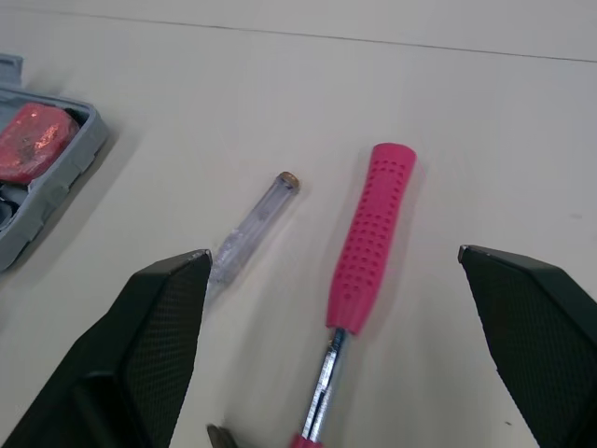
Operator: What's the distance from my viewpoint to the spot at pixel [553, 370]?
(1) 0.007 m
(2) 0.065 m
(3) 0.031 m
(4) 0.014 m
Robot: 2
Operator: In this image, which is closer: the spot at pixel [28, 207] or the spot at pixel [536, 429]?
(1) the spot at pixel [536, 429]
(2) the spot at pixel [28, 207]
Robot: 1
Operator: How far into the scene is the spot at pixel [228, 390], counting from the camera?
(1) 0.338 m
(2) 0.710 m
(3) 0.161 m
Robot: 3
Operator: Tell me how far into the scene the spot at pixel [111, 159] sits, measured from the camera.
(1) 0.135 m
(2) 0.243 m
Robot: 2
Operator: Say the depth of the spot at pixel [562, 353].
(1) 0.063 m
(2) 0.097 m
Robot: 1
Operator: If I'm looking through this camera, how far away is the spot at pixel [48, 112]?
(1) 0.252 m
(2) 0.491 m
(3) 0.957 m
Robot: 1
